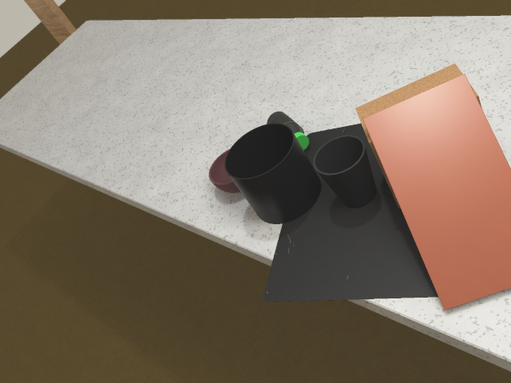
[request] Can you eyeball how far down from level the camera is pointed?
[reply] 38°
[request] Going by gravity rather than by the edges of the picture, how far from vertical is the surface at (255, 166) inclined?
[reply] 0°
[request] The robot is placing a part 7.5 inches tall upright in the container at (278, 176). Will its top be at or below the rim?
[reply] no
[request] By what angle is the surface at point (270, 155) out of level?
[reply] 90°
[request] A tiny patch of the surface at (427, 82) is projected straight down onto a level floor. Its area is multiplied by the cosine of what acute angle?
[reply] 0°
